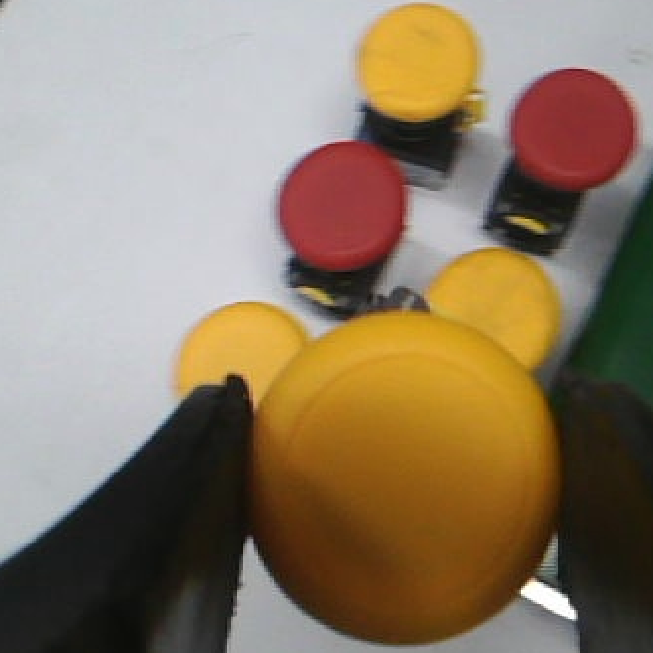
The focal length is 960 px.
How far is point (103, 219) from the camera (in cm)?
35.3
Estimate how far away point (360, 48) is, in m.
0.291
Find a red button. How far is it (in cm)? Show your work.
Location: (344, 196)
Edges: (342, 143), (342, 271)
Apparent span = 271 − 143 = 128 px
True span ≈ 3.8 cm
Distance from the camera = focal length × true span / apparent span = 960 × 3.8 / 128 = 28.5 cm
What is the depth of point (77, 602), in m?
0.070
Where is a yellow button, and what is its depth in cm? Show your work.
Location: (405, 458)
Edges: (405, 312), (405, 642)
Apparent span = 642 − 312 = 330 px
True span ≈ 3.8 cm
Distance from the camera = focal length × true span / apparent span = 960 × 3.8 / 330 = 11.1 cm
